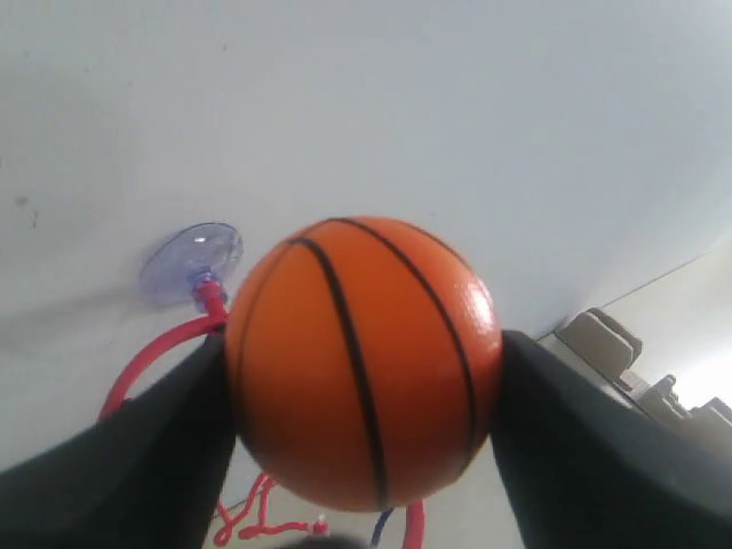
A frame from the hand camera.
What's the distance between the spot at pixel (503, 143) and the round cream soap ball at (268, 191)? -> not in this picture
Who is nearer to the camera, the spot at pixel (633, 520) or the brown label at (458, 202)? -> not in frame
Point to the orange ball. -> (363, 364)
